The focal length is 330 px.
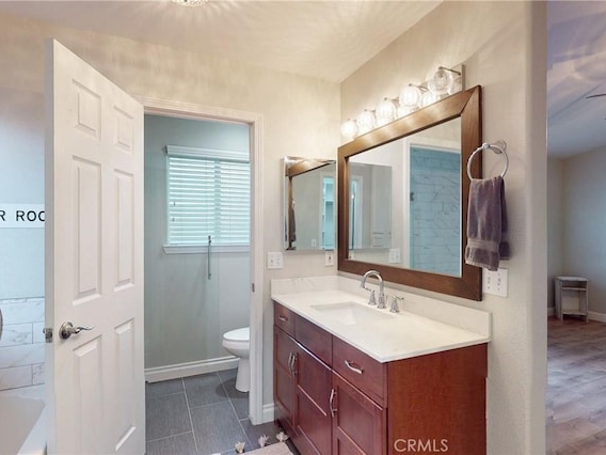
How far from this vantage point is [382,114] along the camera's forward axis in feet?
6.40

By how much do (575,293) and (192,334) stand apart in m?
5.77

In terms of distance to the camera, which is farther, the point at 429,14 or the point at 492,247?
the point at 429,14

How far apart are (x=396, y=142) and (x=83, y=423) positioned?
83.8 inches

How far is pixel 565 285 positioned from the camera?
510cm

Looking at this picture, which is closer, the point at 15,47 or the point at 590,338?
the point at 15,47

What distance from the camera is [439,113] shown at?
159 cm

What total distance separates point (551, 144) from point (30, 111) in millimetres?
6018

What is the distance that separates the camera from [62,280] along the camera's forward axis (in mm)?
1345

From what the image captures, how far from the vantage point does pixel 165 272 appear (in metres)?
2.96

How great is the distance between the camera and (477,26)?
143 centimetres

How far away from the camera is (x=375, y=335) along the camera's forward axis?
1395mm

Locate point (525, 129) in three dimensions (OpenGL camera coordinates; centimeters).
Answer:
(85, 37, -123)

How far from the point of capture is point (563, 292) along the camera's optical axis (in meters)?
5.15

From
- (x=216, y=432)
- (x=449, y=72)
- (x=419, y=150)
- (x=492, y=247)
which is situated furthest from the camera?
(x=216, y=432)

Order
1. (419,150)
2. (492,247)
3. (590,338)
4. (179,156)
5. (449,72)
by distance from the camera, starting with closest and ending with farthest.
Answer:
(492,247), (449,72), (419,150), (179,156), (590,338)

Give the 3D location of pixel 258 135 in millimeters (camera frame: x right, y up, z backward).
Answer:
(-306, 639, -2260)

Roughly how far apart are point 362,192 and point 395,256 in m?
0.56

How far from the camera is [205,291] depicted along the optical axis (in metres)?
3.09

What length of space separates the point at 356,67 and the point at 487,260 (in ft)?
5.34

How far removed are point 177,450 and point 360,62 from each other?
2693 mm

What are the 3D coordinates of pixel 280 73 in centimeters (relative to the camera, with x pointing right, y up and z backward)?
(-16, 110, -233)

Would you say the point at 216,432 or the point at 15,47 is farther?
the point at 216,432
